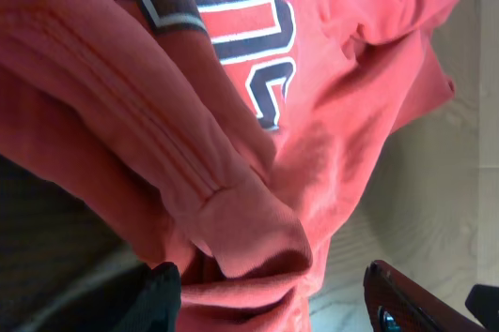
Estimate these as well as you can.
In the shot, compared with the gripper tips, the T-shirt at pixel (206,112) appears higher.
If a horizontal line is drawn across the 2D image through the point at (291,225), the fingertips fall below it.
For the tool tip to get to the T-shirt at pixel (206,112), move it 18 mm to the left, 50 mm up and 11 mm forward.
